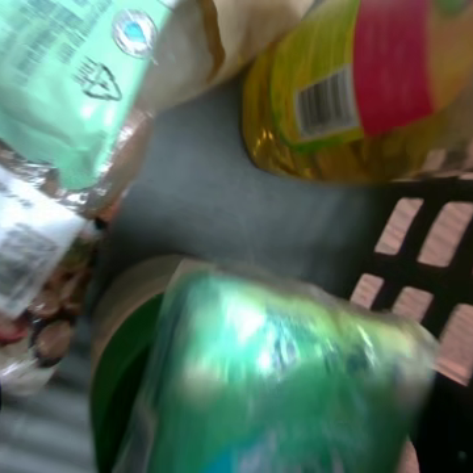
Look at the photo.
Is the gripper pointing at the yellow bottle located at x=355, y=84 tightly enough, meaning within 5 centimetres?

No

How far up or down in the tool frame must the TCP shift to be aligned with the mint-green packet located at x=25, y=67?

Up 64 millimetres

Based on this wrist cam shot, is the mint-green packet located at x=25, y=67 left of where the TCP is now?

Yes

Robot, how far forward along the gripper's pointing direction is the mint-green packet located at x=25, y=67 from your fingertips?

44 millimetres

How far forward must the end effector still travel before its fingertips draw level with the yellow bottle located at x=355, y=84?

46 millimetres

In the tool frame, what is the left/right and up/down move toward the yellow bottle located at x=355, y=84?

Right 42 millimetres, up 59 millimetres

